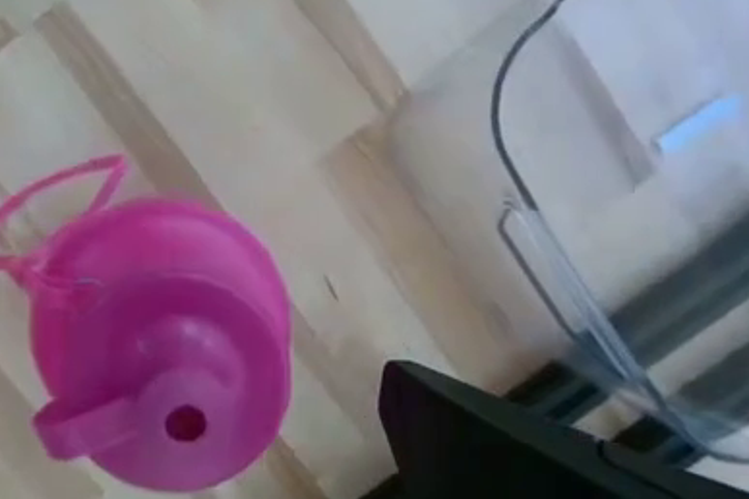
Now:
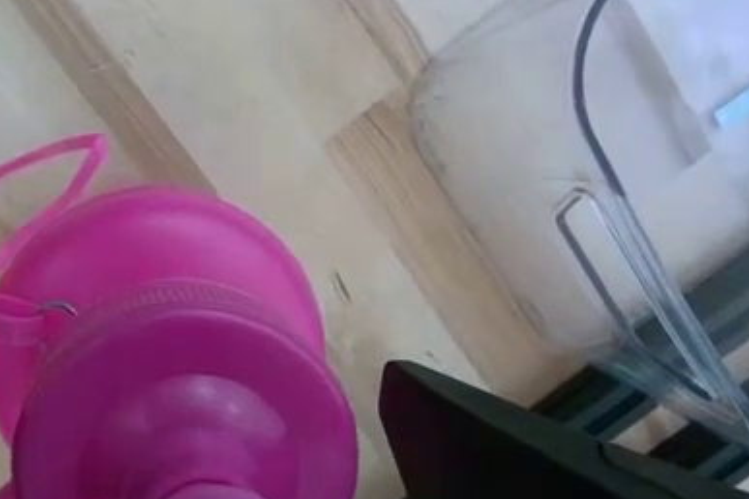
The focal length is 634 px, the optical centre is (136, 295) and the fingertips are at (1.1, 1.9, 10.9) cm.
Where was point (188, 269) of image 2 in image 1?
[188, 258]
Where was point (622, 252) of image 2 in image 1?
[546, 257]
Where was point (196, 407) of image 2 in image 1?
[183, 339]
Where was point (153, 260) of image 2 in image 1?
[162, 251]
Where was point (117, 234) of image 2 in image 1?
[133, 232]
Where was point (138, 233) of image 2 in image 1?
[150, 231]
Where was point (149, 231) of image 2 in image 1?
[159, 229]
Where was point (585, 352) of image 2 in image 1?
[548, 350]
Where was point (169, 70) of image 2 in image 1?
[183, 103]
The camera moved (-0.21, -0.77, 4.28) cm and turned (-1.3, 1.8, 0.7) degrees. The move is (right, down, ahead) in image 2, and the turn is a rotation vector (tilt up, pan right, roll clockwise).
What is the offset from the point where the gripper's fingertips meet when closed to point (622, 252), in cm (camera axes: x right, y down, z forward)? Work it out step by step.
Match in image 1: (546, 257)
Lens distortion: small
Without the rotation = (546, 257) rotated by (1.3, -1.8, -0.7) degrees = (518, 239)
Parallax in x = 518 - 622 = -104 px
Pixels from centre = 518 - 136 = 382 px
Depth = (focal length × move right - pixels from centre × move ahead) / parallax = (634 × (-0.21) - 382 × 4.28) / (-104) = (-133.14 - 1634.96) / (-104) = -1768.1 / (-104) = 17.0 cm
Right of the camera ≈ 13.2 cm
Down from the camera ≈ -1.2 cm
From the fingertips = (right, down, depth) - fingertips = (13.2, -1.2, 17.0) - (1.1, 1.9, 10.9) = (12.1, -3.1, 6.1) cm
Between the fingers? no
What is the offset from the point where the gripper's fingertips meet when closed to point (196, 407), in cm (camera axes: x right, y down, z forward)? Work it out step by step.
Match in image 1: (183, 339)
Lens distortion: small
Without the rotation = (183, 339) rotated by (1.3, -1.8, -0.7) degrees = (163, 324)
Parallax in y = 324 - 407 = -83 px
Pixels from centre = 324 - 295 = 29 px
Depth = (focal length × move down - pixels from centre × move ahead) / parallax = (634 × (-0.77) - 29 × 4.28) / (-83) = (-488.18 - 124.12) / (-83) = -612.3 / (-83) = 7.4 cm
Right of the camera = (x - centre x) × depth / focal length = (196 - 136) × 7.4 / 634 = 0.7 cm
Down from the camera = (y - centre y) × depth / focal length = (407 - 295) × 7.4 / 634 = 1.3 cm
From the fingertips = (right, down, depth) - fingertips = (0.7, 1.3, 7.4) - (1.1, 1.9, 10.9) = (-0.4, -0.6, -3.5) cm
Between the fingers? maybe
